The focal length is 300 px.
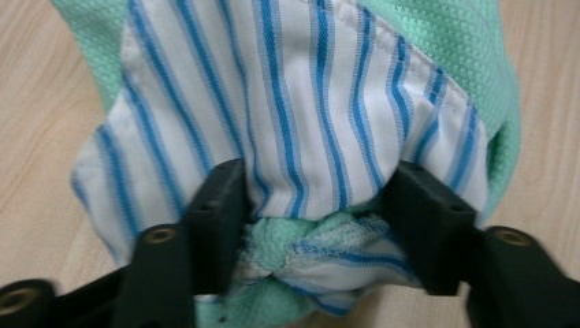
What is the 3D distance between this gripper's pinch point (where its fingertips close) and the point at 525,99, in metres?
0.099

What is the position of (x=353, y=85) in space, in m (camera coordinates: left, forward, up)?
(-0.017, 0.082, 0.022)

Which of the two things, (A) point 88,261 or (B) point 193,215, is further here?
(A) point 88,261

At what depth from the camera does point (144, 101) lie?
8.7 cm

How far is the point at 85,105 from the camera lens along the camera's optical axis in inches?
4.60

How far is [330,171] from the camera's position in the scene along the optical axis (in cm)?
8.1

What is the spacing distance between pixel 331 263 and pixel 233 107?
0.174ft

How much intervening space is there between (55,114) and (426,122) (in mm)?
134

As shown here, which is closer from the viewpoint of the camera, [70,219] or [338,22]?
[338,22]

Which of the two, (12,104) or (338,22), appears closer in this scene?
(338,22)

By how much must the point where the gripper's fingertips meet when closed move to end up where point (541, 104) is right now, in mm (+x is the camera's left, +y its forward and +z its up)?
(-98, 12, 33)

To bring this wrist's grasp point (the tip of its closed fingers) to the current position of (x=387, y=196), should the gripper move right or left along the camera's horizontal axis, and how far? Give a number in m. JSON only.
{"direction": "right", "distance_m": 0.019}

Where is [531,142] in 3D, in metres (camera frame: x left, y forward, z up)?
(-0.100, 0.123, 0.009)

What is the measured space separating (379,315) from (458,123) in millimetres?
72

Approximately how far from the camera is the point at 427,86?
0.082 meters

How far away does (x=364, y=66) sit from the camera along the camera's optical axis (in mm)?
81

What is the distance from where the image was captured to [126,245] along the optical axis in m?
0.088

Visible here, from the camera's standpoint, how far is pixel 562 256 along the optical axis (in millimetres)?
114

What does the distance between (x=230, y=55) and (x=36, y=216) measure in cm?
9.5

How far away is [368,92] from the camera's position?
8.2cm

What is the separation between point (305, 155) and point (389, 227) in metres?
0.033

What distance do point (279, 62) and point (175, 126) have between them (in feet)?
0.118

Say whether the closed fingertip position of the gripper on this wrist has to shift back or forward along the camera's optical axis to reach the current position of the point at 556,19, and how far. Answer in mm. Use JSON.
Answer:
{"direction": "forward", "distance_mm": 21}

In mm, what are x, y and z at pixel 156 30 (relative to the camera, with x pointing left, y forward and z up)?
(37, 82, 37)

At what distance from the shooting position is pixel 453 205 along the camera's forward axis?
66 millimetres
